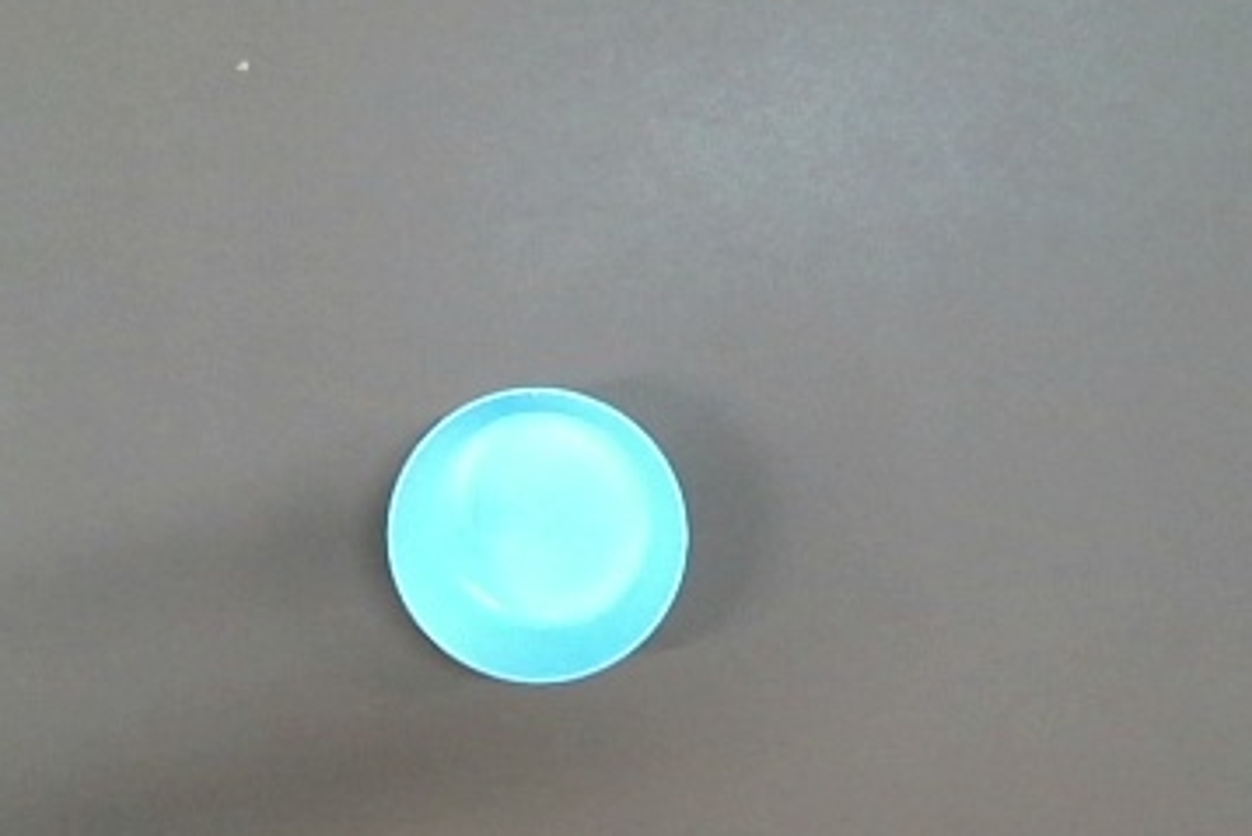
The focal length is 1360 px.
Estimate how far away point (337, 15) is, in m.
0.54
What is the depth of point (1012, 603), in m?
0.59
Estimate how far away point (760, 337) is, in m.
0.57
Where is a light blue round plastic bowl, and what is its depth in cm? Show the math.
Location: (533, 508)
Edge pixels: (389, 536), (687, 536)
Size in pixels = 687 - 389 = 298 px
Physical size ~ 12.6 cm
Depth = focal length * physical size / size in pixels = 1360 * 12.6 / 298 = 57.5 cm
